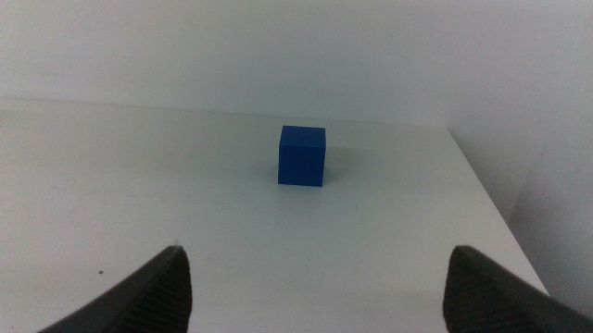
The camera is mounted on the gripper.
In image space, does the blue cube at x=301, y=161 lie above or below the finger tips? Above
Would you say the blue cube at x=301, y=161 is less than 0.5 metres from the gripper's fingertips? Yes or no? Yes
